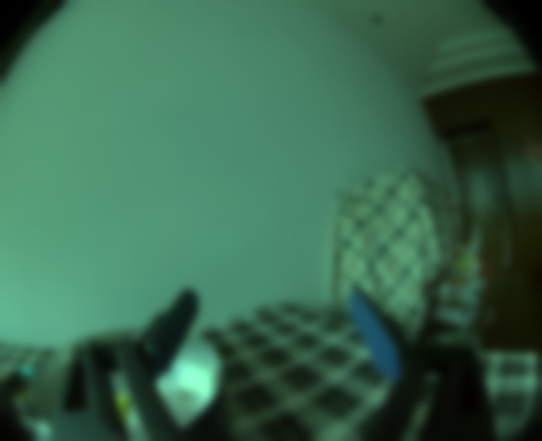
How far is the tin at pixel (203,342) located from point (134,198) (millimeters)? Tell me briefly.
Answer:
Looks like 292 mm.
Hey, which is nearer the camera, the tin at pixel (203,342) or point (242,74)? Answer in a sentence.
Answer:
That's the tin at pixel (203,342).
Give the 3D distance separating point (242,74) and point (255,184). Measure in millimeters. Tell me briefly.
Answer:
Around 341 mm.
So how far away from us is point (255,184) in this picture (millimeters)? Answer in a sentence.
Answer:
The depth is 482 mm.
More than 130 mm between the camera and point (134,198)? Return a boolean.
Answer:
true
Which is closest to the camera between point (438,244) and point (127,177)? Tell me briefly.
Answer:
point (127,177)
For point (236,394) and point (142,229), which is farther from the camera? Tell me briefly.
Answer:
Looks like point (142,229).
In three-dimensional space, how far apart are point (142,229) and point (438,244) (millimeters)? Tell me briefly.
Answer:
Straight line: 1048 mm.
